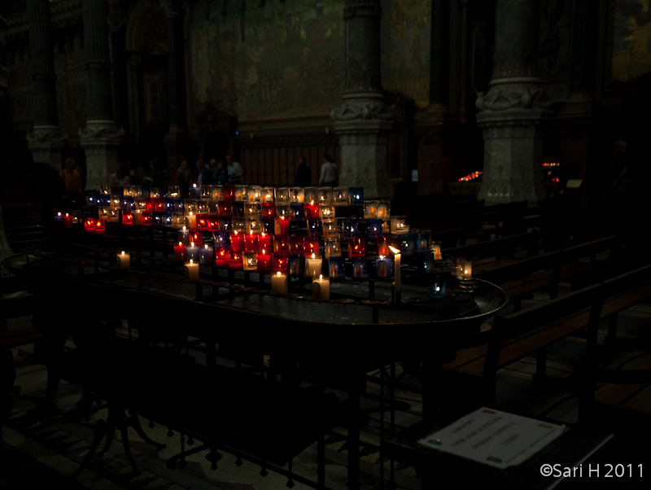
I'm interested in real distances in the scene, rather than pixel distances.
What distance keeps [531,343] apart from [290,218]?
1739 mm

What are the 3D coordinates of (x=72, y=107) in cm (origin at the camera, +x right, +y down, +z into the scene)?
(-1121, -610, 2756)

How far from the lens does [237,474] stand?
11.0 ft

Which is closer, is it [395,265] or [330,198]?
[395,265]

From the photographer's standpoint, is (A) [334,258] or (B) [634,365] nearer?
(A) [334,258]

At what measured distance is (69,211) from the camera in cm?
618

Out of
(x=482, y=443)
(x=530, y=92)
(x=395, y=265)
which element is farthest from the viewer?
(x=530, y=92)

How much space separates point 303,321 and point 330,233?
3.91 feet

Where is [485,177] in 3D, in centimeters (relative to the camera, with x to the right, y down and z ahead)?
(274, -115, 1066)

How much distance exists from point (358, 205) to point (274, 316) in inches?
81.6

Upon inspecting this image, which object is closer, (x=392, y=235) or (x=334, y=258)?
(x=334, y=258)

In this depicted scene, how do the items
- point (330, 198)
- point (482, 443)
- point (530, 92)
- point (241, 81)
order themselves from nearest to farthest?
1. point (482, 443)
2. point (330, 198)
3. point (530, 92)
4. point (241, 81)

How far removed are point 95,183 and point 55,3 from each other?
1256cm

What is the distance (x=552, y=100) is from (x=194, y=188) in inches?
273

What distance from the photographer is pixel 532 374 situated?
15.5 feet

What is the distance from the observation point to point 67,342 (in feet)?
19.9

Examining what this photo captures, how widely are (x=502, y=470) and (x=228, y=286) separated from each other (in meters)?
1.78

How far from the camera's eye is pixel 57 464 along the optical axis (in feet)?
11.4

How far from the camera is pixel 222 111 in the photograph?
2162cm

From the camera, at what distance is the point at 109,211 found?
5.05m

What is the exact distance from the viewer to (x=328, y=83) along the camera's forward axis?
19203 mm

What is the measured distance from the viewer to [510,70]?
10008 millimetres

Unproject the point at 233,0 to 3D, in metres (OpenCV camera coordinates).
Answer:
(-3.15, -8.43, 21.47)
